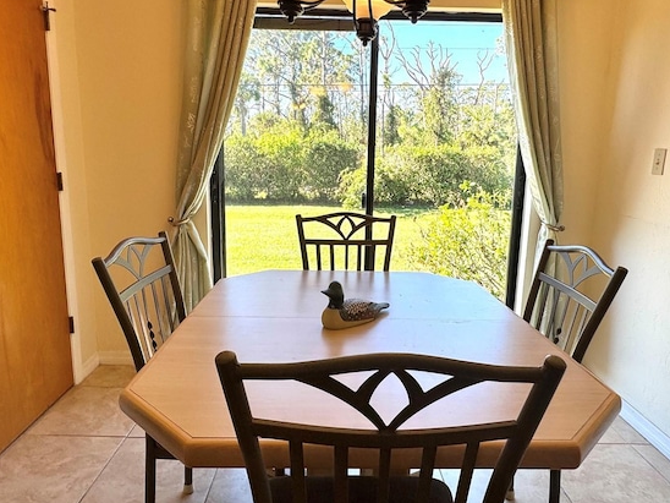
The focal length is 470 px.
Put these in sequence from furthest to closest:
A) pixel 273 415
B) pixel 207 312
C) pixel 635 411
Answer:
pixel 635 411
pixel 207 312
pixel 273 415

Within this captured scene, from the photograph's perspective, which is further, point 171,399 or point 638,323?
point 638,323

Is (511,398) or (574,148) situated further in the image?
(574,148)

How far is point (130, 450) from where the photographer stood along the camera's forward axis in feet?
6.69

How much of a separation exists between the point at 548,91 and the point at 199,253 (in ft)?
6.90

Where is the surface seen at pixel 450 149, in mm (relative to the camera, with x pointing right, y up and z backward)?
(699, 614, -2811)

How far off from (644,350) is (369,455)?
6.67ft

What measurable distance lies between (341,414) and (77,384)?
2.20 meters

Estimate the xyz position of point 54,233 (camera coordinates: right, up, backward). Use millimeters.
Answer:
(-1410, 93, -2365)

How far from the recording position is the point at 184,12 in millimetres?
2479

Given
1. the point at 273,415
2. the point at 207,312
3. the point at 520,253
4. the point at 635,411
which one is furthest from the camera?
the point at 520,253

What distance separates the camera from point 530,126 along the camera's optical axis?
249cm

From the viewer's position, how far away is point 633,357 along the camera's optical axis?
2361 millimetres

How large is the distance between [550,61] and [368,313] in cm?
187

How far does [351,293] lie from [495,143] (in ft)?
5.25

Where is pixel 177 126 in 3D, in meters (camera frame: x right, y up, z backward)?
(-0.87, 0.69, -2.59)

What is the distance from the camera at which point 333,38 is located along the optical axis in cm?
266

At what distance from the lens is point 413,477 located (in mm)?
1176

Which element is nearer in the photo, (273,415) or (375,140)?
(273,415)

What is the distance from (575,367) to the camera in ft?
3.83

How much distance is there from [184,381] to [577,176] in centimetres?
247

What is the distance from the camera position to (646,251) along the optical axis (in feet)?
7.48

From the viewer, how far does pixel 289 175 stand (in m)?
2.80
